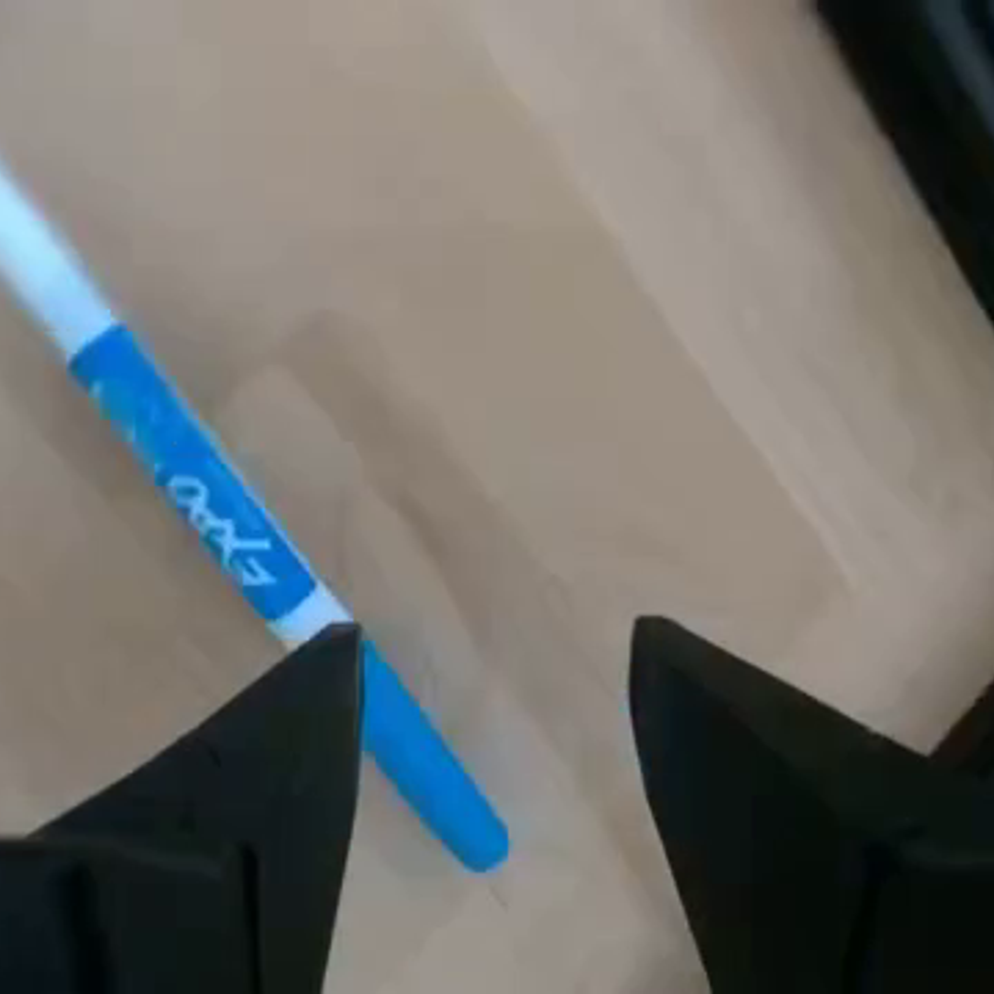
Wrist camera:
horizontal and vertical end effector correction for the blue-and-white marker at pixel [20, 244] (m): left: 0.06 / up: 0.05
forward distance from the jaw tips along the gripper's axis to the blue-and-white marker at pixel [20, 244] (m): 0.03
